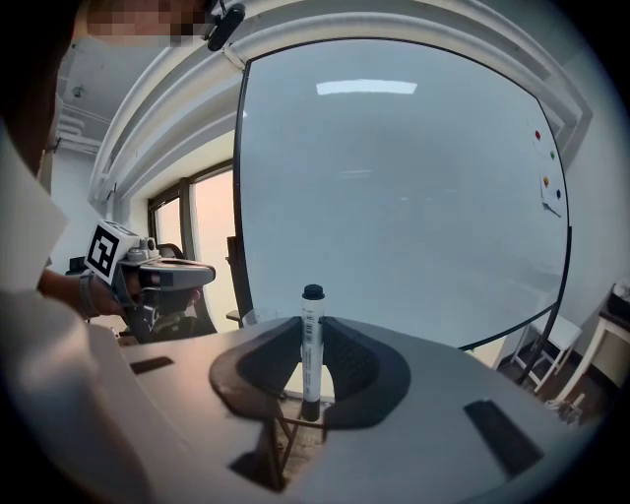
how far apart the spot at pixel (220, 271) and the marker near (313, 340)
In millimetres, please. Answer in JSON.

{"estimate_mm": 1385}

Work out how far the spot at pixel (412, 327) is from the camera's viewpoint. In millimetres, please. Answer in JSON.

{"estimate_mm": 256}

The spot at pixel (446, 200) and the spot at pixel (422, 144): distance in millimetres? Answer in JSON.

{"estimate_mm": 120}

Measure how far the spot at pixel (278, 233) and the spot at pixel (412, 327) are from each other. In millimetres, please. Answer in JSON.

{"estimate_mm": 341}

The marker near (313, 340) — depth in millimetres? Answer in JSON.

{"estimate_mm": 101}

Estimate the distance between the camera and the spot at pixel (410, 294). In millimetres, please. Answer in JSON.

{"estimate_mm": 259}

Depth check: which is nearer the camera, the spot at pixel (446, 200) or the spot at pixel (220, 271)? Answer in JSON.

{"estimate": "spot at pixel (446, 200)"}

